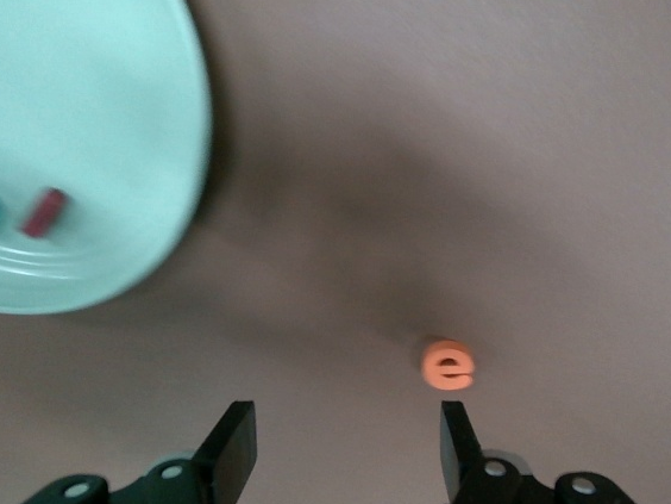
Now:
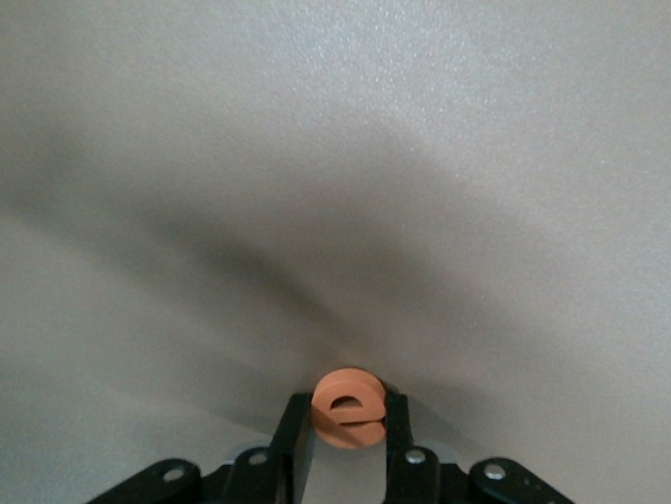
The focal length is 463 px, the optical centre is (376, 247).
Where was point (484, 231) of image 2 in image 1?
[538, 257]
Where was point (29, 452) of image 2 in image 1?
[240, 380]
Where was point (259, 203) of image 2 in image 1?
[392, 237]
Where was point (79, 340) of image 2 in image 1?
[274, 315]
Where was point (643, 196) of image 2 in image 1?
[650, 237]
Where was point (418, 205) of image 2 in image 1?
[494, 240]
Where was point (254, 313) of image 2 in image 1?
[384, 304]
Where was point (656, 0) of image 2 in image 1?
[666, 111]
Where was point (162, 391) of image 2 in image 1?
[323, 348]
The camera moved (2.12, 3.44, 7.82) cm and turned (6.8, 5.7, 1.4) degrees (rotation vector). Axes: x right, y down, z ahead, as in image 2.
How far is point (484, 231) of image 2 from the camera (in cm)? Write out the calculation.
In image 1: (538, 257)
Lens distortion: small
Without the rotation = (538, 257) rotated by (-6.8, -5.7, -1.4) degrees = (490, 308)
Parallax in y = 308 - 231 = 77 px
Pixels from centre = 308 - 247 = 61 px
Depth = (focal length * move down - pixels from centre * move ahead) / parallax = (463 * 3.44 - 61 * 7.82) / 77 = (1592.72 - 477.02) / 77 = 1115.7 / 77 = 14.5 cm
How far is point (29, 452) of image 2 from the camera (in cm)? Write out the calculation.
In image 1: (240, 380)
Lens distortion: small
Without the rotation = (240, 380) rotated by (-6.8, -5.7, -1.4) degrees = (185, 452)
Parallax in x = 185 - 29 = 156 px
Pixels from centre = 185 - 376 = -191 px
Depth = (focal length * move right - pixels from centre * move ahead) / parallax = (463 * 2.12 - (-191) * 7.82) / 156 = (981.56 - (-1493.62)) / 156 = 2475.18 / 156 = 15.9 cm
